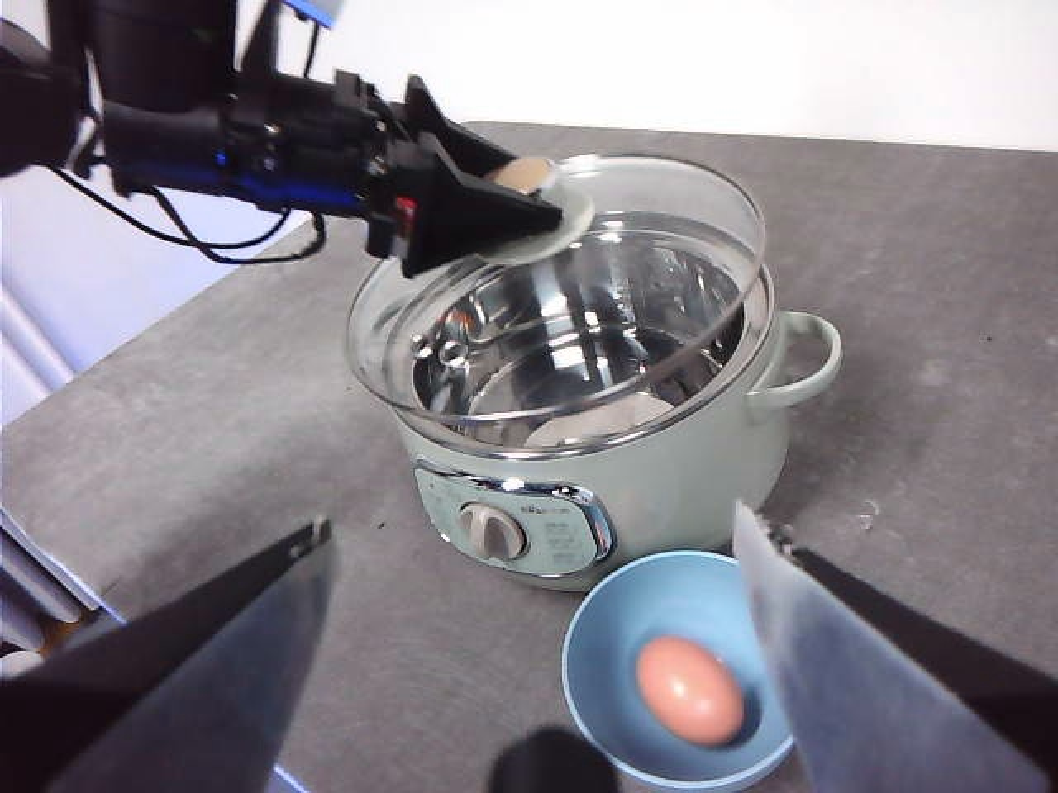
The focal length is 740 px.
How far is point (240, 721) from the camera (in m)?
0.096
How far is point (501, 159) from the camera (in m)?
0.435
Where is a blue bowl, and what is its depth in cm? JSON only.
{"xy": [678, 593], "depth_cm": 40.3}
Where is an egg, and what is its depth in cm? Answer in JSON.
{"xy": [688, 689], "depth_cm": 35.6}
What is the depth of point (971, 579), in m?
0.407
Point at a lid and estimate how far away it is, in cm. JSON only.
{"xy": [567, 331], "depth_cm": 53.3}
